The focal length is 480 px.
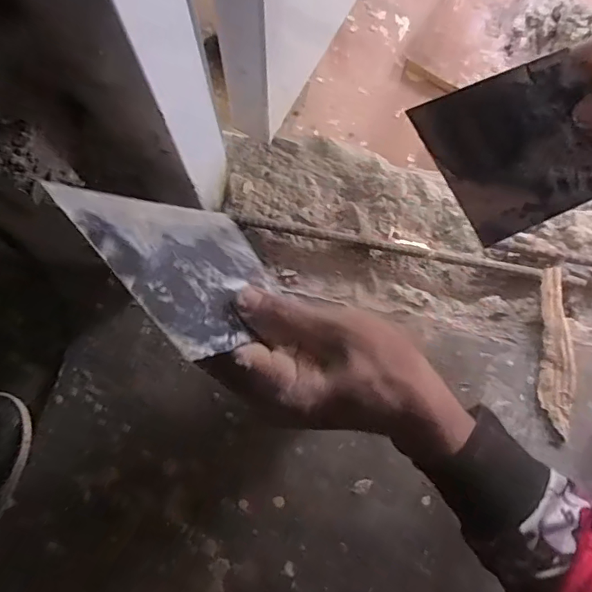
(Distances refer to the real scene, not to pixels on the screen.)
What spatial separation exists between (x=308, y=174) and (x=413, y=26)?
0.497 meters

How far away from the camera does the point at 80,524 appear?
1.322 feet

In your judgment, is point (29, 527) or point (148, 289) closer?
point (148, 289)

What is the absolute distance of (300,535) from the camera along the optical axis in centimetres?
40.5

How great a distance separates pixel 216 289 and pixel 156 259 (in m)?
0.039

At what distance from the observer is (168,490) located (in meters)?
0.408

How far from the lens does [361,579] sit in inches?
15.72

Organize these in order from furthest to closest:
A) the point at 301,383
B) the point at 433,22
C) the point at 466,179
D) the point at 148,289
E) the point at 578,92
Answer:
the point at 433,22, the point at 466,179, the point at 578,92, the point at 301,383, the point at 148,289

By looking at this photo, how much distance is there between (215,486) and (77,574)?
0.128 metres

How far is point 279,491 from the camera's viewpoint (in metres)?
0.411

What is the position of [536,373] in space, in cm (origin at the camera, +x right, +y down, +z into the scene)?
(21.4, 6.9, 42.8)

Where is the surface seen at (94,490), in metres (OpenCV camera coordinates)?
(-0.170, 0.165, 0.408)

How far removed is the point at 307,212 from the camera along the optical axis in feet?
1.517

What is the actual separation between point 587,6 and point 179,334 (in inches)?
37.28

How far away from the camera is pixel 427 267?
462mm

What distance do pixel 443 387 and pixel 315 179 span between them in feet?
0.868

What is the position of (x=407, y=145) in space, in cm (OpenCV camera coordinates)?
(18.0, -24.4, 78.2)

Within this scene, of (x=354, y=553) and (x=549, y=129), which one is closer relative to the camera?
(x=549, y=129)

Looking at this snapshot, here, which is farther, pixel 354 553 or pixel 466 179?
pixel 354 553

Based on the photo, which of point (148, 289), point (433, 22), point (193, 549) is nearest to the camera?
point (148, 289)

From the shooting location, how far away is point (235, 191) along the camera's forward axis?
18.13 inches

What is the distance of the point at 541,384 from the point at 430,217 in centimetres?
18.2

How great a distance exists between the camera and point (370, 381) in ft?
0.783
